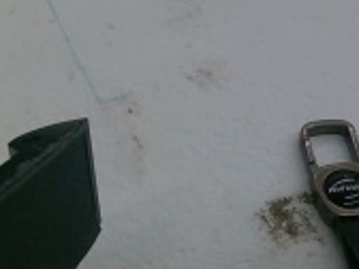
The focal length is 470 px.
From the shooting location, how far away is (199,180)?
16.6cm

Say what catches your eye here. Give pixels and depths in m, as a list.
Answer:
- metal clip (328, 139): 0.172 m

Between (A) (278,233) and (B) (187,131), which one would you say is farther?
(B) (187,131)

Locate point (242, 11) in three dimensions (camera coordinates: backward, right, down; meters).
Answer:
(-0.222, 0.031, -0.060)

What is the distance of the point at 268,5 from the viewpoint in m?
0.224

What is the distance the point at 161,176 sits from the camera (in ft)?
0.554

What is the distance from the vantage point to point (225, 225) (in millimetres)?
155

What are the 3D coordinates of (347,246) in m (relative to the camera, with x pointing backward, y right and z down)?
(-0.137, 0.051, 0.035)

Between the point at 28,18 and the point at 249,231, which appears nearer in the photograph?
the point at 249,231

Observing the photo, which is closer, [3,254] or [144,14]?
[3,254]

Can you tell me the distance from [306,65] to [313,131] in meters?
0.039

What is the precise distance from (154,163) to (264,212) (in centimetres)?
4.3

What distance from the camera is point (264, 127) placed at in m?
0.178

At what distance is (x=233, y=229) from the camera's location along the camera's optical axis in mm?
154

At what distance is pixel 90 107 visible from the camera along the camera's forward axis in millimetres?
191

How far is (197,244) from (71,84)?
8.8 centimetres

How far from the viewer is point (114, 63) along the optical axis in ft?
0.676

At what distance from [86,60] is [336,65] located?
10.8 cm
